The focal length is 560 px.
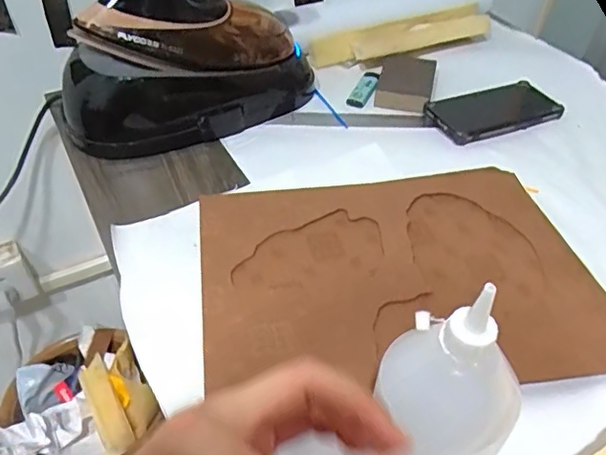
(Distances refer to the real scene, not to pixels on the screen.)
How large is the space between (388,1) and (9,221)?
0.678 metres

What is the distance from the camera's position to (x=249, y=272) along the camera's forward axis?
495 millimetres

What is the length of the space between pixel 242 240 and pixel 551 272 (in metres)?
0.287

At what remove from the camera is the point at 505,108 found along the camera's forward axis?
2.319ft

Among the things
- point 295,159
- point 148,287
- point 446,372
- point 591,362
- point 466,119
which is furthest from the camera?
point 466,119

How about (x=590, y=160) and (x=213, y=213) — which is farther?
(x=590, y=160)

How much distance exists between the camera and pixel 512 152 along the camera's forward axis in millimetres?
665

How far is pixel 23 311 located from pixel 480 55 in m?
0.803

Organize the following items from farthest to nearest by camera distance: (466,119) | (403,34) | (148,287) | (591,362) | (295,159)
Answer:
1. (403,34)
2. (466,119)
3. (295,159)
4. (148,287)
5. (591,362)

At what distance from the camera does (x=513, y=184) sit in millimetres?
594

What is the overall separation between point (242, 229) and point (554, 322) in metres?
0.291

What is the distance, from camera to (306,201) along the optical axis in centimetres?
57.0

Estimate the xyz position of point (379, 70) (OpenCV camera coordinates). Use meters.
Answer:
(0.104, -0.212, 0.758)

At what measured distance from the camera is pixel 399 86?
2.395ft

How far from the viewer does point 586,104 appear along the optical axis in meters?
0.740

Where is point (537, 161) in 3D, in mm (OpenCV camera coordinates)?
(274, -78, 657)

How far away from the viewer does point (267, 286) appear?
48.7 cm

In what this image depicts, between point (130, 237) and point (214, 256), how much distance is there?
95 mm

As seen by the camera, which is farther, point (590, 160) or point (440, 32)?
point (440, 32)

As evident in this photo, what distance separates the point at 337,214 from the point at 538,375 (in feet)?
0.745

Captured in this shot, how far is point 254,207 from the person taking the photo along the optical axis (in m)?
0.566

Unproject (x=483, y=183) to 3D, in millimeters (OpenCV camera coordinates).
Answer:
(192, -47, 600)

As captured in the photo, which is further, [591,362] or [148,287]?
[148,287]
